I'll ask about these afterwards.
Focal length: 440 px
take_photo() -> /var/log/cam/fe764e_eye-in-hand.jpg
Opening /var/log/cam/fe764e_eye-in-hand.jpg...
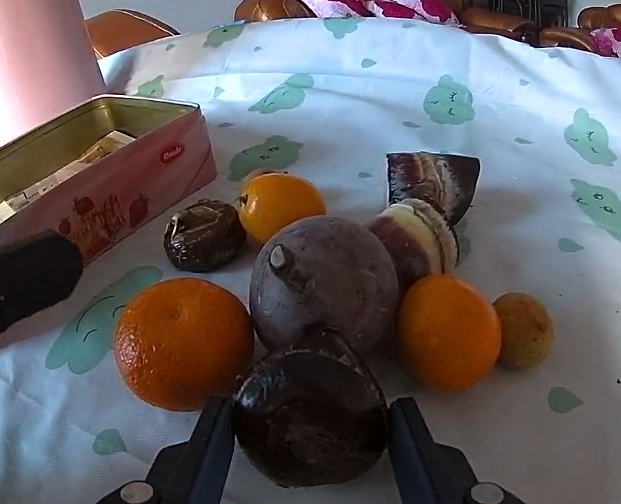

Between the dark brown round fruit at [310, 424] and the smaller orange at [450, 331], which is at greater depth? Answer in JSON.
{"answer": "smaller orange"}
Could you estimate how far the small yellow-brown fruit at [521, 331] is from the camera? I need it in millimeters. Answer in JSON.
{"answer_mm": 134}
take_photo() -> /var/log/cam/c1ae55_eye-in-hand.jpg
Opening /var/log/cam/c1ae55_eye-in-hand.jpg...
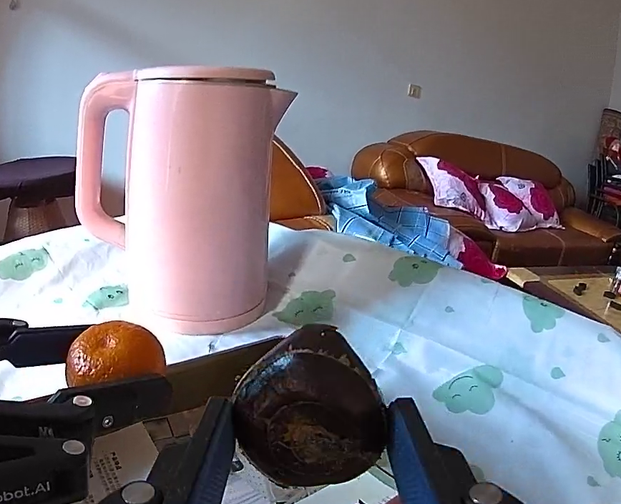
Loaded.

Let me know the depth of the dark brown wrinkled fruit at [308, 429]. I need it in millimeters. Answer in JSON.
{"answer_mm": 105}
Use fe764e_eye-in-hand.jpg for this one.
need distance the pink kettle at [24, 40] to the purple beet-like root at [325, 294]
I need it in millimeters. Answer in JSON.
{"answer_mm": 418}
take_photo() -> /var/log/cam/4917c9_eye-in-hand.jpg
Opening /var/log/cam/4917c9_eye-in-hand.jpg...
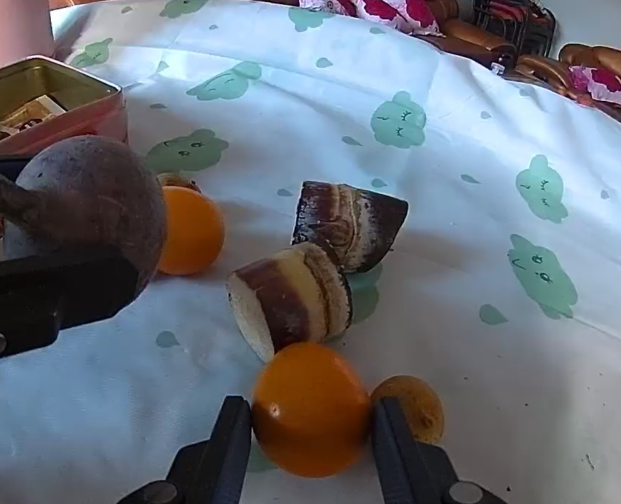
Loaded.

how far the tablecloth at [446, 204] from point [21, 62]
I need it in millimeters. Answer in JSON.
{"answer_mm": 324}
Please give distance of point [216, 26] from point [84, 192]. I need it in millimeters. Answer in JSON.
{"answer_mm": 350}
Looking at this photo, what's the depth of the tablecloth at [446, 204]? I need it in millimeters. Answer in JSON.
{"answer_mm": 254}
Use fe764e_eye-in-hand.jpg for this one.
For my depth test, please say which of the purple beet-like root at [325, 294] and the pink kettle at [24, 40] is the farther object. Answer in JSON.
{"answer": "pink kettle"}
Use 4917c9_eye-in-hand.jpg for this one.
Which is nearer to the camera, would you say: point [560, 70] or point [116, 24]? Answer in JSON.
{"answer": "point [116, 24]"}
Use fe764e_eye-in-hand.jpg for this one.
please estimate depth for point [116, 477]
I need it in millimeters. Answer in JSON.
{"answer_mm": 120}
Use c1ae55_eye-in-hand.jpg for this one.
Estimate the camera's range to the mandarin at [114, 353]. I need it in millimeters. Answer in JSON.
{"answer_mm": 168}
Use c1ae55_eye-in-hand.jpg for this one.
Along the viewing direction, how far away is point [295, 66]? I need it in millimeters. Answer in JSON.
{"answer_mm": 2464}
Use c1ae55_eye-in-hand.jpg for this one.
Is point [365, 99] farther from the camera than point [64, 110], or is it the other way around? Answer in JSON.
{"answer": "point [365, 99]"}
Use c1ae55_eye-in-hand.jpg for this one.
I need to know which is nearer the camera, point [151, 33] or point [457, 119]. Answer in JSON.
{"answer": "point [151, 33]"}
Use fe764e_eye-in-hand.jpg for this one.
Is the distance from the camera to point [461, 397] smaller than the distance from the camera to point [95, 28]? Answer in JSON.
{"answer": true}
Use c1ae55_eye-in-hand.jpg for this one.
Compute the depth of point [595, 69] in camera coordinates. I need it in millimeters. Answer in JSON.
{"answer_mm": 3397}
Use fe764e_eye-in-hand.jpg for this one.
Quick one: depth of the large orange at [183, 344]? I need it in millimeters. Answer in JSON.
{"answer_mm": 127}
